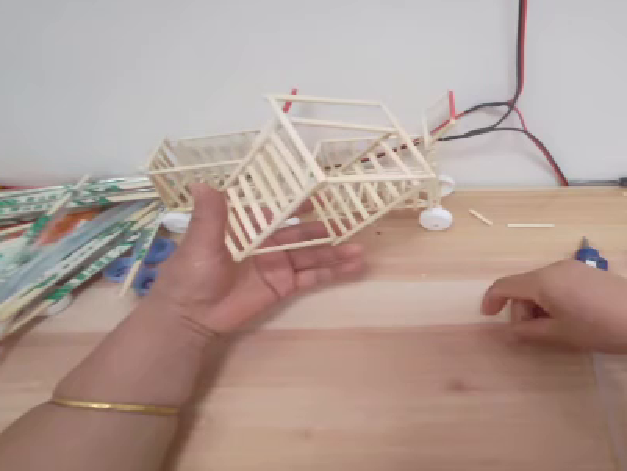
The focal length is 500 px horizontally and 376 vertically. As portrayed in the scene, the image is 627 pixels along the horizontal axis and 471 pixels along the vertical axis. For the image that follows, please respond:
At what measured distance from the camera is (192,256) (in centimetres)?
33.2

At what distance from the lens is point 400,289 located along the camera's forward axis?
0.41 meters

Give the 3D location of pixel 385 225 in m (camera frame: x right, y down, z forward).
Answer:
(0.072, -0.013, 0.491)

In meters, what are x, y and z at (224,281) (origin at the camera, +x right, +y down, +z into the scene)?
(-0.053, 0.038, 0.344)

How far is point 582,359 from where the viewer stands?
327 mm

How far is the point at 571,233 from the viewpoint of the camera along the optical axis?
438mm

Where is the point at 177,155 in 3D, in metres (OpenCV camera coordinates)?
(-0.126, -0.104, 0.518)

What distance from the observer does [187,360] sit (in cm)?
33.8

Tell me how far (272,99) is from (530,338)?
0.863 ft

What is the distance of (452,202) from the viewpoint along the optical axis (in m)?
0.50

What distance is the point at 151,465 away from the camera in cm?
30.9

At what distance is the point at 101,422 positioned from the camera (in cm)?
30.5

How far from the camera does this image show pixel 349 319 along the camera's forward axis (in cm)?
39.8
